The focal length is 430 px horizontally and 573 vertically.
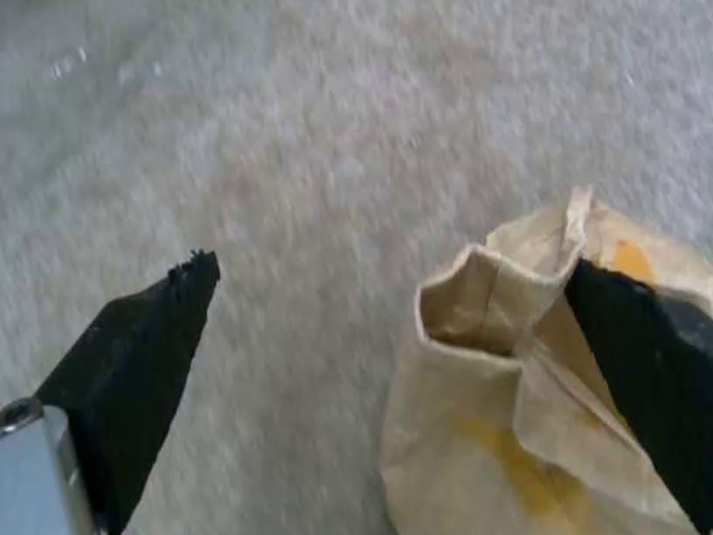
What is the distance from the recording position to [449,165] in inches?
8.53

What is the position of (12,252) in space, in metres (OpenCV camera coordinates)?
(-0.157, -0.005, 0.193)

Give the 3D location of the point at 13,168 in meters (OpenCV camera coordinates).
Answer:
(-0.172, -0.037, 0.213)

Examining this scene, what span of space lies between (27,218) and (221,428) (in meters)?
0.13

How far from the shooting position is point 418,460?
137 mm

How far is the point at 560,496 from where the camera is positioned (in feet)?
0.40

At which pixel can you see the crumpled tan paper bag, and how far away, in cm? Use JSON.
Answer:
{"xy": [497, 409], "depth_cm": 12.2}

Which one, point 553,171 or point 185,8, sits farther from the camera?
point 185,8

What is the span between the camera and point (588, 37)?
0.26 m

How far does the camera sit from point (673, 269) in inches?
4.71

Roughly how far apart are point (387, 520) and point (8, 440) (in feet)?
0.39

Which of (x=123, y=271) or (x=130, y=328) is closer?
(x=130, y=328)

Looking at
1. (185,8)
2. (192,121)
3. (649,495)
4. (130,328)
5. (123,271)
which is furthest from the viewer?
(185,8)

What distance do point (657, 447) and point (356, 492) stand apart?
0.10m

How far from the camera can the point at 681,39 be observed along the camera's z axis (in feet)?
0.84

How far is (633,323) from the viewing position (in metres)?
0.10

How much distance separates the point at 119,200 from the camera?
0.20m
